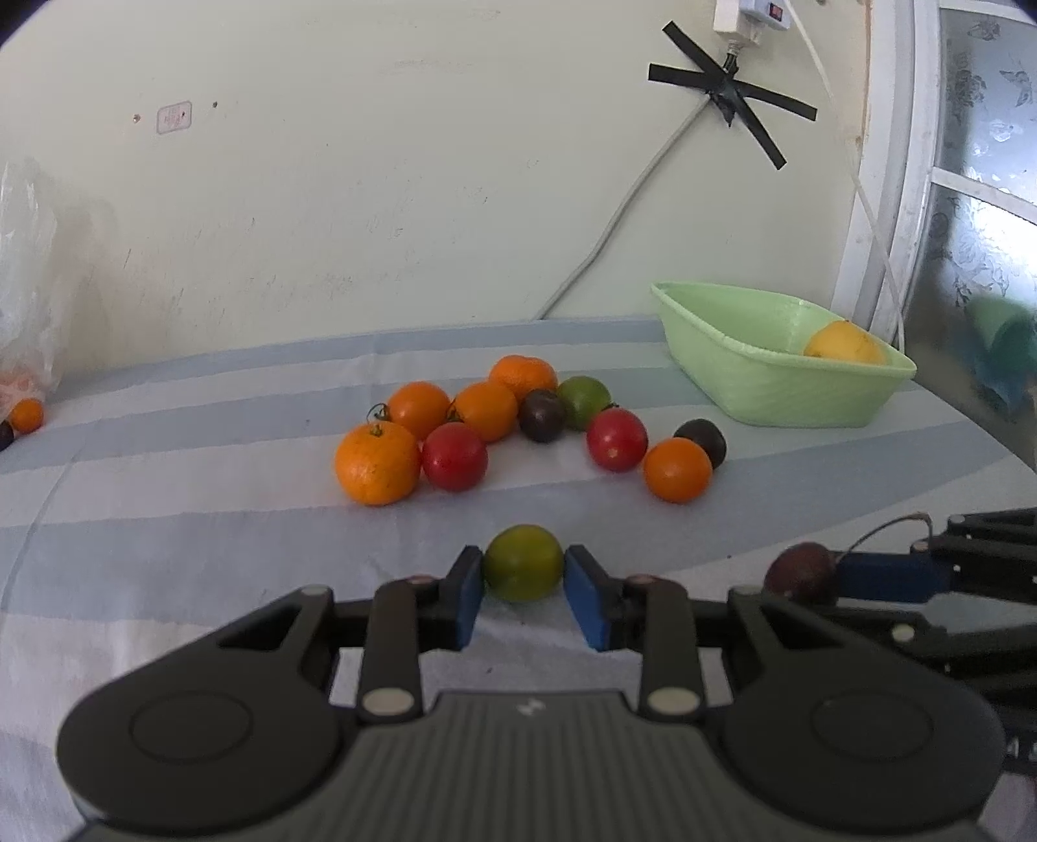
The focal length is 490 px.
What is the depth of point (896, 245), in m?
0.449
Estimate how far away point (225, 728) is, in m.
0.047
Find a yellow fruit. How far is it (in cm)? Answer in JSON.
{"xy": [840, 340], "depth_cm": 26.6}
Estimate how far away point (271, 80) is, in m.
0.252
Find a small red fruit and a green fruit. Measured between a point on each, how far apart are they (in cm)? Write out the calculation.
Small red fruit: at (617, 436), depth: about 21.5 cm
Green fruit: at (524, 556), depth: about 14.1 cm
Offset in the image plane: about 5.5 cm
Depth offset = 21.5 - 14.1 = 7.4 cm
Distance = sqrt(offset in the image plane^2 + depth offset^2) = sqrt(5.5^2 + 7.4^2) = 9.2 cm
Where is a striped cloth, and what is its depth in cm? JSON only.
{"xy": [174, 495], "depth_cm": 18.8}
